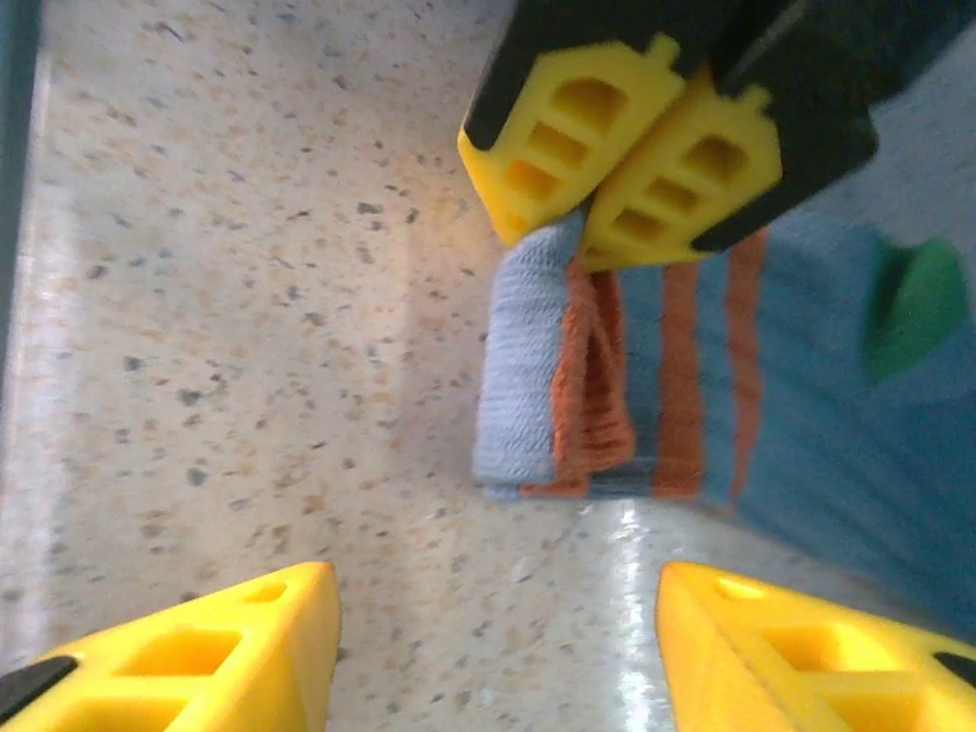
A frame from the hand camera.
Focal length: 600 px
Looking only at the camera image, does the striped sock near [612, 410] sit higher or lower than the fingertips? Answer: higher
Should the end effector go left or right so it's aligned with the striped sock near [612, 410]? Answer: right
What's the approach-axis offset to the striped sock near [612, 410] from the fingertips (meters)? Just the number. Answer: 0.045
